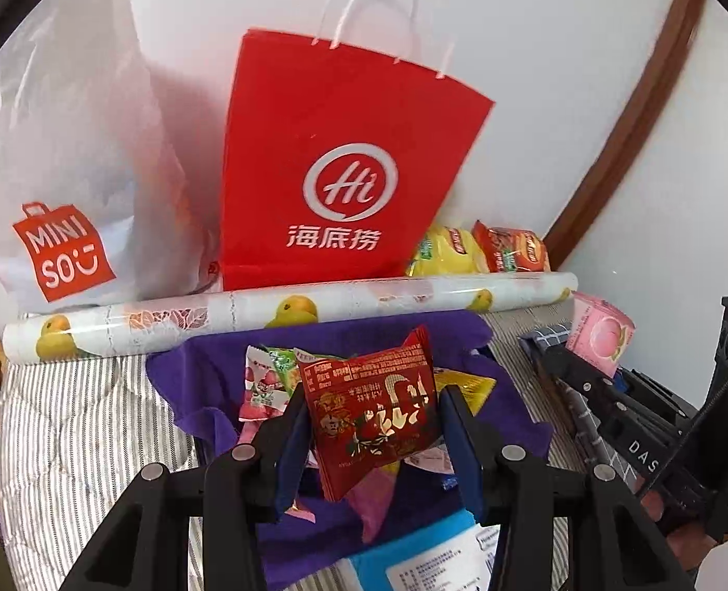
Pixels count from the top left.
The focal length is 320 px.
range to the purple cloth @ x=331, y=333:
31.7 cm
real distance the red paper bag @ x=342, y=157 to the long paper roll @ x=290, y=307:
14.2 cm
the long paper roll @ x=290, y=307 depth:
29.1 cm
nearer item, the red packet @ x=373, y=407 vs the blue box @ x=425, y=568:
the red packet
